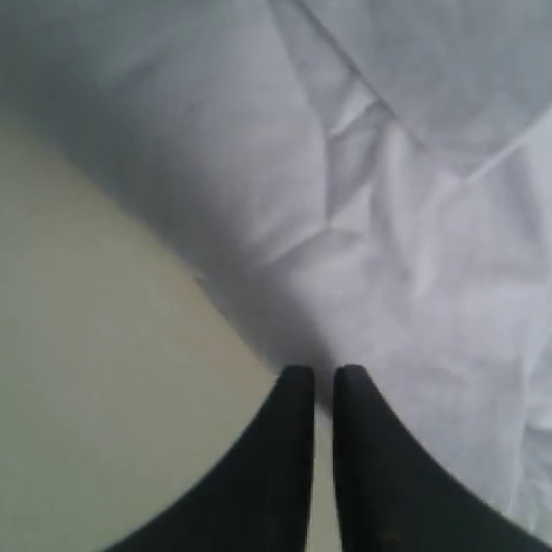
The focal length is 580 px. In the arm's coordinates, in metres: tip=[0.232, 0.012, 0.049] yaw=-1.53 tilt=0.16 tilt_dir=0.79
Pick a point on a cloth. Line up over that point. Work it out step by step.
Cloth: pixel (418, 185)
Going straight down, the gripper lands at: (331, 340)
Gap right in the image: about 0.022 m
Gap up in the image: about 0.040 m
Image right, in the arm's axes = (cos(yaw), sin(yaw)) = (cos(-1.53), sin(-1.53)) = (0.041, -0.999)
Image up, in the arm's axes = (-sin(yaw), cos(yaw)) = (0.999, 0.041)
Move = gap right * image right + gap up * image up = 0.022 * (0.041, -0.999) + 0.040 * (0.999, 0.041) = (0.041, -0.020) m
New position = tip + move = (0.232, 0.012) + (0.041, -0.020) = (0.273, -0.008) m
Length of the move = sqrt(0.041^2 + (-0.020)^2) = 0.046 m
Lined up to begin with (within 0.02 m)? 0.046 >= 0.02, so no
